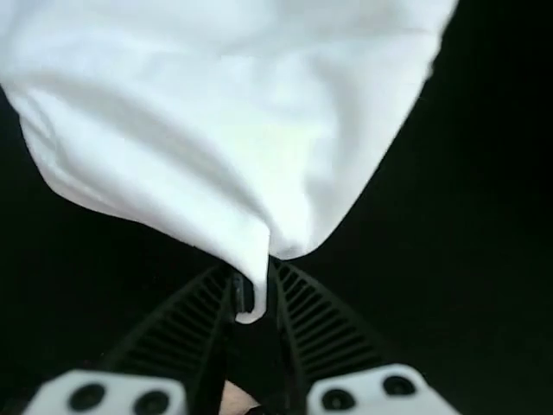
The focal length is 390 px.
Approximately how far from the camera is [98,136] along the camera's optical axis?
0.151 m

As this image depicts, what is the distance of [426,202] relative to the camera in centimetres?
19.8

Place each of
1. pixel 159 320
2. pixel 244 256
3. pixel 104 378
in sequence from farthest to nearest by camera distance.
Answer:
1. pixel 244 256
2. pixel 159 320
3. pixel 104 378

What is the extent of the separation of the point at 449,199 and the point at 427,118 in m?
0.043

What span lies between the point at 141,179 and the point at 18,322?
136mm

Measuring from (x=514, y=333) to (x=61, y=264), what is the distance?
0.251m

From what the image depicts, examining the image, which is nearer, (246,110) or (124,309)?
(246,110)

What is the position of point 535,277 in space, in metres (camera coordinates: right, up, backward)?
(0.142, -0.041, -0.213)

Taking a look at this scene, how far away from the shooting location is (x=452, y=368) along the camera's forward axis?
231mm

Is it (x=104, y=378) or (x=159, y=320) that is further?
(x=159, y=320)

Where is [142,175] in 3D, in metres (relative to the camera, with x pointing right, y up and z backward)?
(-0.049, 0.010, -0.147)

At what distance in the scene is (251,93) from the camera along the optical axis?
0.515 feet

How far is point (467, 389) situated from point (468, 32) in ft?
0.654

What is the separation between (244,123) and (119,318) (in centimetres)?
13.4

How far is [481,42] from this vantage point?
0.175 m

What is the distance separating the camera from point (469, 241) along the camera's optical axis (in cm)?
20.5

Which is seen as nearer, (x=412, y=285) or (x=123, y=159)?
(x=123, y=159)

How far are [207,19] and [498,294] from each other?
0.664 feet

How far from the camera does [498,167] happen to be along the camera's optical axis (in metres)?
0.193

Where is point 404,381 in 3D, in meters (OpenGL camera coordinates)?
(0.026, -0.036, -0.078)

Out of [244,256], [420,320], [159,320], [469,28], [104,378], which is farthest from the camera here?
[420,320]

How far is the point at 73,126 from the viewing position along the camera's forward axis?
15.1 centimetres

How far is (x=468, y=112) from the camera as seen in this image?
18.5cm
